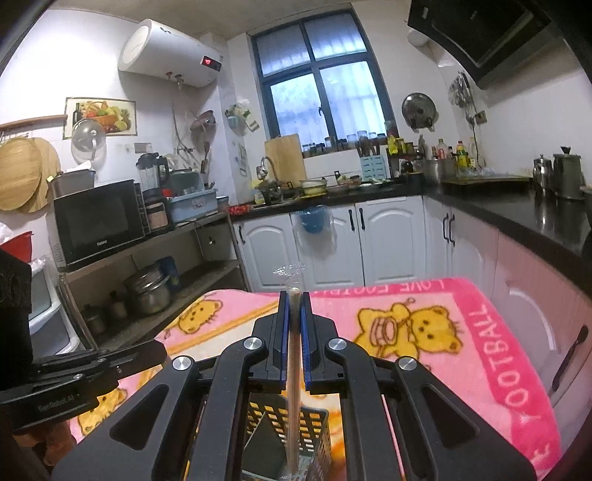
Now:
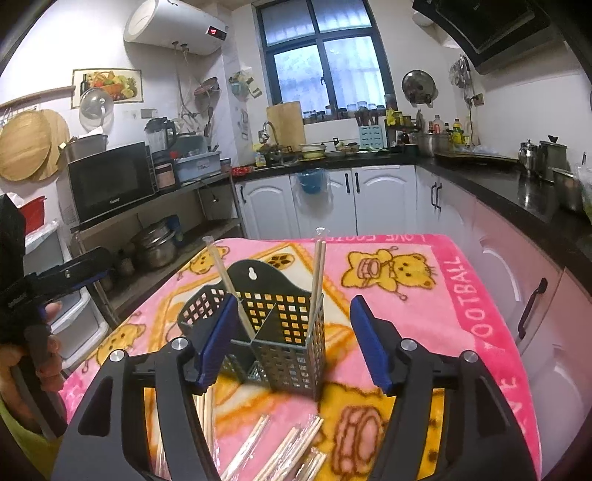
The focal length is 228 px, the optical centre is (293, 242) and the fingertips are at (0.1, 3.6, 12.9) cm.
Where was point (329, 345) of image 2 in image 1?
[334, 441]
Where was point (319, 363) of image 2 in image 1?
[323, 470]
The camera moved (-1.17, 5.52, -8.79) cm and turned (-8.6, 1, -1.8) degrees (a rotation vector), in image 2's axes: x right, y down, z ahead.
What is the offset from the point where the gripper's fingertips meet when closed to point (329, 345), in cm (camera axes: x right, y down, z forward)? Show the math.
Same point in image 1: (334, 441)
Lens distortion: too large to triangulate
Depth by eye ≈ 32.0 cm
Right of the camera ≈ 5.4 cm
Down from the camera ≈ 15.7 cm
From the fingertips = (right, down, depth) − fingertips = (5.4, 15.7, 32.0) − (0.1, 3.6, 12.9) = (5.3, 12.1, 19.1) cm
Would closing now pinch that exact spot? no
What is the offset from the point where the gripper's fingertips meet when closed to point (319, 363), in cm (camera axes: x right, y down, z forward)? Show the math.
Same point in image 1: (323, 470)
Lens distortion: too large to triangulate
Depth by eye ≈ 25.0 cm
Right of the camera ≈ 3.1 cm
Down from the camera ≈ 14.8 cm
From the fingertips = (right, down, depth) − fingertips = (3.1, 14.8, 25.0) − (0.1, 3.6, 12.9) = (3.0, 11.2, 12.1) cm
Would closing now pinch that exact spot? no
